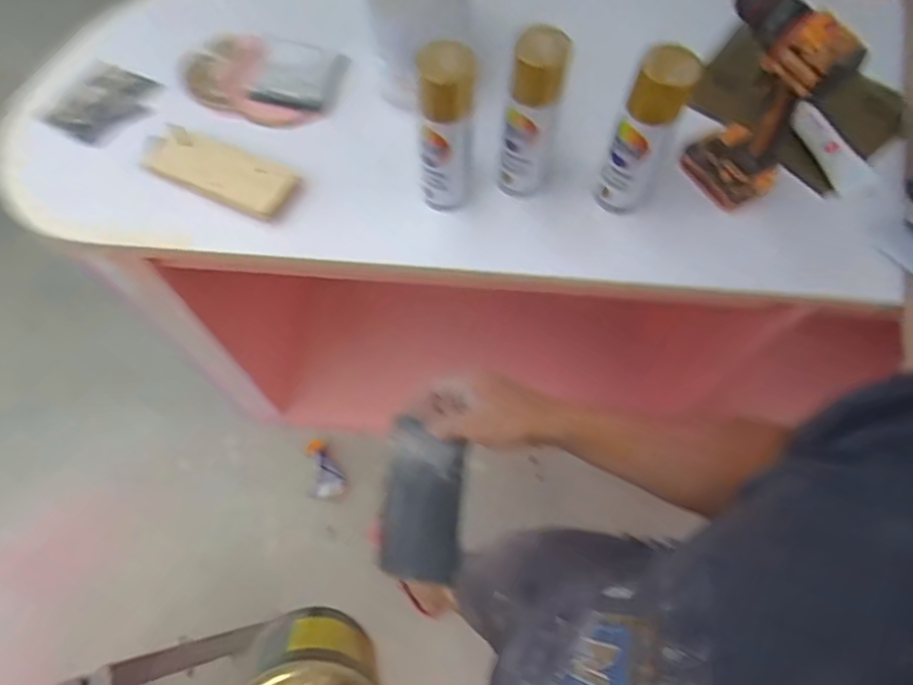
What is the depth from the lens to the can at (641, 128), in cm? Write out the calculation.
Edge pixels: (681, 45), (609, 211)
Real size parallel to the image plane ~ 20.9 cm
Apparent size = sqrt((681 - 609)**2 + (211 - 45)**2) = 181 px
Focal length ~ 570 px
Distance from the camera = focal length * real size / apparent size = 570 * 20.9 / 181 = 65.8 cm
